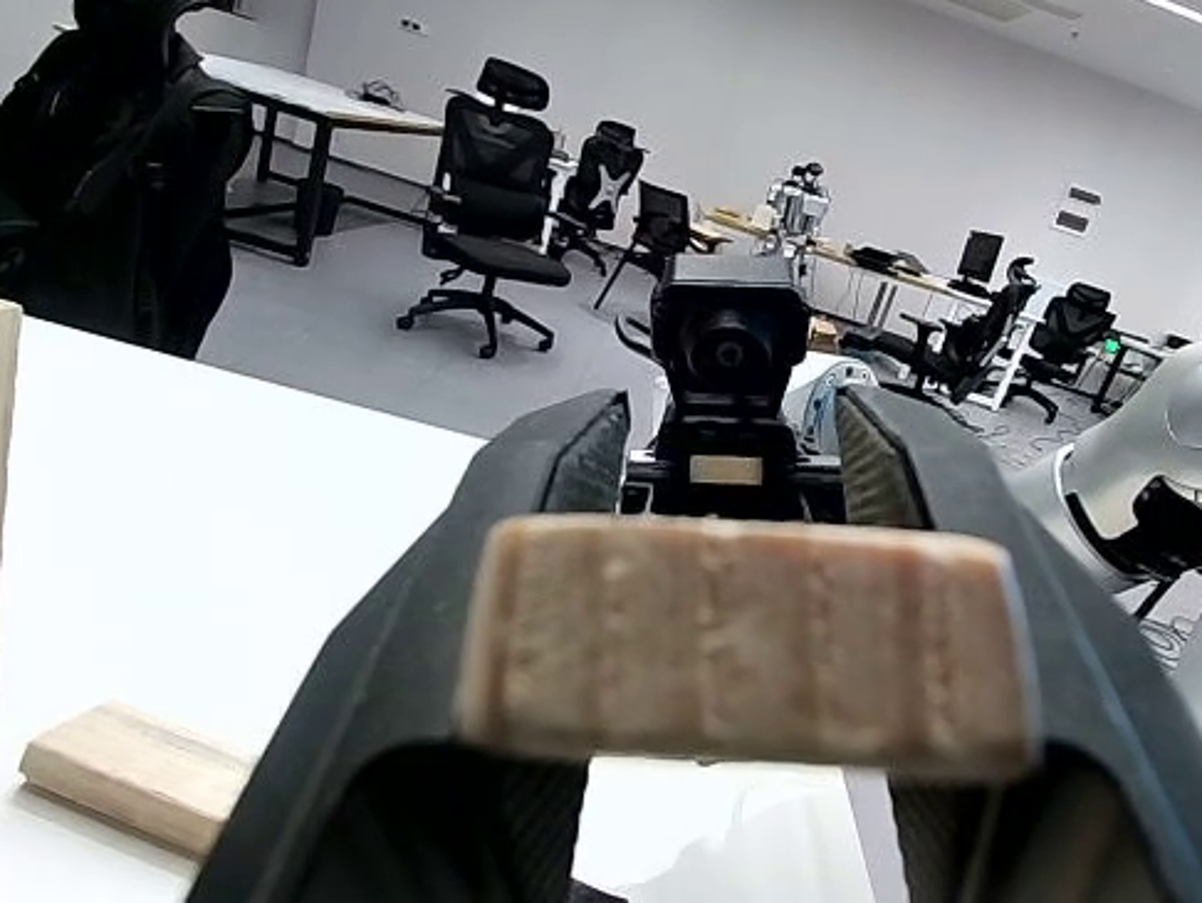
I'd like the real length of the bare end grain seen at (622, 637), please. Report lengths in centimeters. No need to be exact. I make the bare end grain seen at (622, 637) about 4 cm.
Find the depth of the bare end grain seen at (622, 637). Report lengths in centimeters. No need to be exact. The depth is 5 cm.
